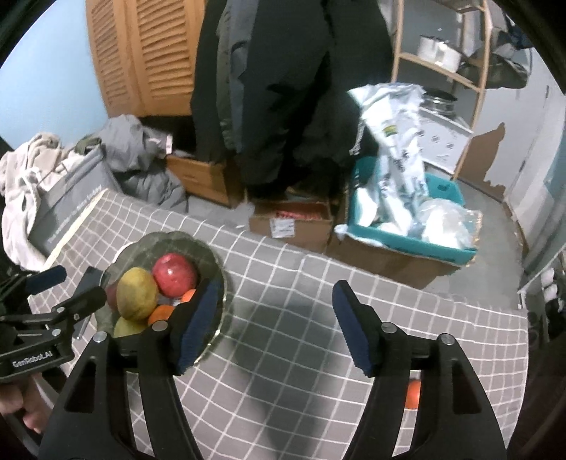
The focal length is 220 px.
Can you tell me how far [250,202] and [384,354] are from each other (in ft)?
3.018

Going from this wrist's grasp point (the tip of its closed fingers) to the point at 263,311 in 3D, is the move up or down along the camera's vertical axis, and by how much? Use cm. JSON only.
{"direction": "down", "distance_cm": 8.0}

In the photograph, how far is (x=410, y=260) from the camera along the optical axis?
44.0cm

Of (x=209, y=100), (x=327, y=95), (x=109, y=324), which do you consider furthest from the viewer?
(x=209, y=100)

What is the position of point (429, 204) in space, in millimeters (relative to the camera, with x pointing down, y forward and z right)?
(-58, 415, 364)

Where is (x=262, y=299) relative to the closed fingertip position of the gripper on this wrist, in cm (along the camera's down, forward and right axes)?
(6.6, 18.1, -1.8)

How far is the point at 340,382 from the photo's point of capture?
234mm

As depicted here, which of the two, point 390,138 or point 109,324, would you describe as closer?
point 109,324

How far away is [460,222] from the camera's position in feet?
1.258

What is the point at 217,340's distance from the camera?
0.902 feet

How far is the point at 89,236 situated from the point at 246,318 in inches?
17.26

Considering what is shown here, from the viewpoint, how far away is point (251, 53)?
0.346m

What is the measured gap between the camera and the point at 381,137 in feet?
1.202

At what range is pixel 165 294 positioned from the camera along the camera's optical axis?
0.287 m

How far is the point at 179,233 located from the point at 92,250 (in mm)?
249

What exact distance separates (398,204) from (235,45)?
20.56 inches

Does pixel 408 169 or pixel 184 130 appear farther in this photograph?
pixel 184 130

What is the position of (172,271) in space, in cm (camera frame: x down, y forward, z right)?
(6.1, 28.8, -14.7)

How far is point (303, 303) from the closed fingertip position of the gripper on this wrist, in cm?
18.5

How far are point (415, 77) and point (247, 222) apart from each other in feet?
3.078

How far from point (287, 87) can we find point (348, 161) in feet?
0.802

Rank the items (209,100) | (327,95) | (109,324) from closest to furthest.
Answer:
(109,324)
(327,95)
(209,100)

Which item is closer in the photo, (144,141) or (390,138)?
(390,138)

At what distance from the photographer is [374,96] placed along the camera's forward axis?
331mm

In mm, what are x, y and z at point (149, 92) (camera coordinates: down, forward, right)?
(-523, 614, -474)

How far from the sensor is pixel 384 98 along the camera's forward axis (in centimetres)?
33.9

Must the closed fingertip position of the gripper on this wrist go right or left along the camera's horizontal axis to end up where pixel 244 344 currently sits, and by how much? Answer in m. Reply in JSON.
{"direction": "left", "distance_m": 0.040}
